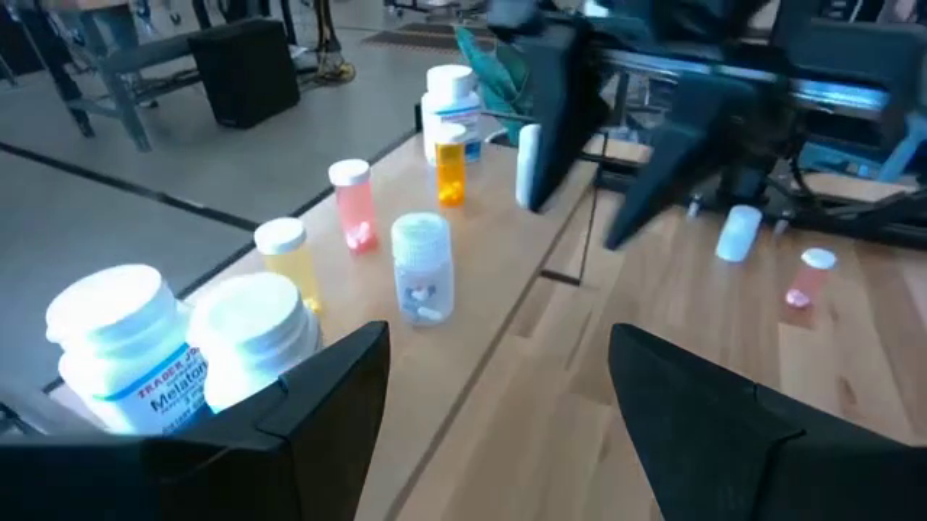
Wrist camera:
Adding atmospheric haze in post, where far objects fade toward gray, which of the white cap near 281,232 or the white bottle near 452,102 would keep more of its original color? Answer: The white cap
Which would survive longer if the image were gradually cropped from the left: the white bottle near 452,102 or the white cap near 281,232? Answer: The white bottle
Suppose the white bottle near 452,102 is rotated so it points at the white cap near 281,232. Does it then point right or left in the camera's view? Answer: Left
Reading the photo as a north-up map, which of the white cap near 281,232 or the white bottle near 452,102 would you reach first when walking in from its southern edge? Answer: The white cap
